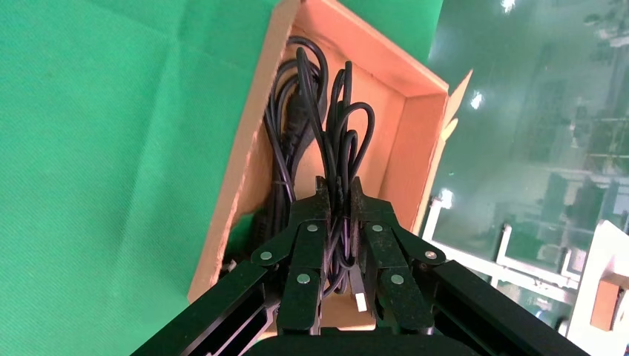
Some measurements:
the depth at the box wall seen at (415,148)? About 32.8 centimetres.
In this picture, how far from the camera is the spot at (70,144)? About 19.0 centimetres.
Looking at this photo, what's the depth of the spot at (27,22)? About 17.1 centimetres.
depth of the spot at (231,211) About 21.8 centimetres.
